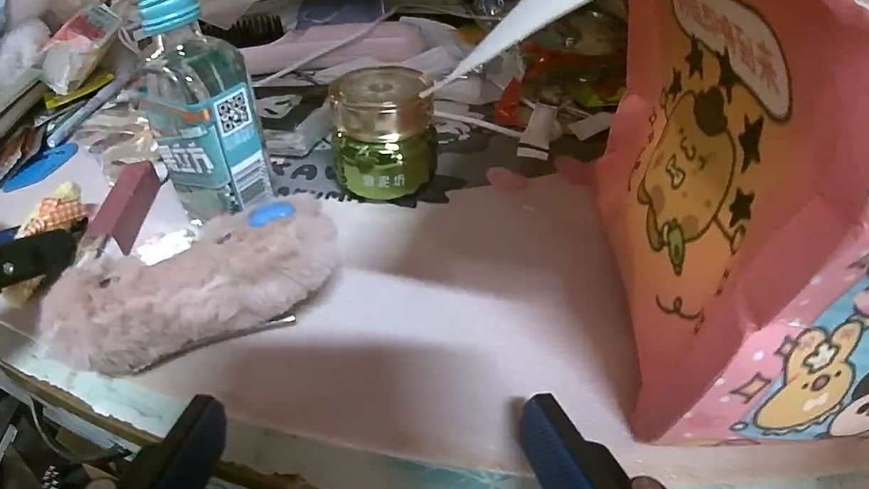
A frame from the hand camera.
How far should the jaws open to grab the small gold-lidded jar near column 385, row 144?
I'd say 43 millimetres.

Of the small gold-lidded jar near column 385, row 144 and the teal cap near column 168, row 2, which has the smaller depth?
I'd say the teal cap.

